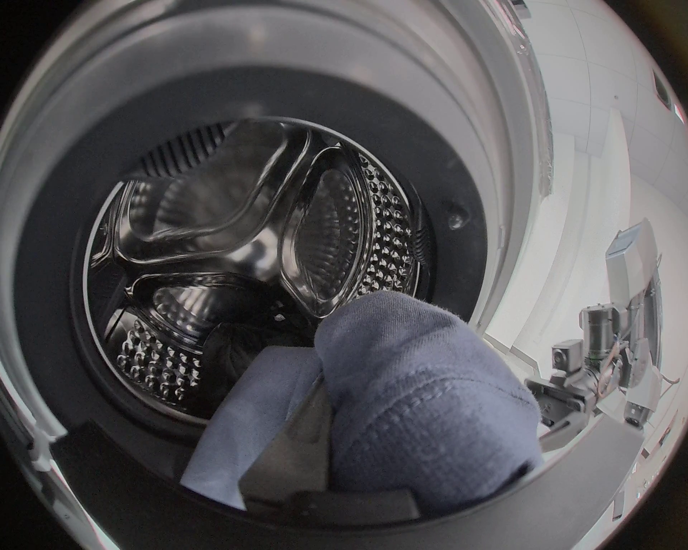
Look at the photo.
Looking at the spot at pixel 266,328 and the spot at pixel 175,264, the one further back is the spot at pixel 266,328.
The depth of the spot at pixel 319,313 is 415 mm.
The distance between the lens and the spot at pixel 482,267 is 110 mm.
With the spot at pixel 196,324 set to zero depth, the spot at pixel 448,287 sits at -150 mm.
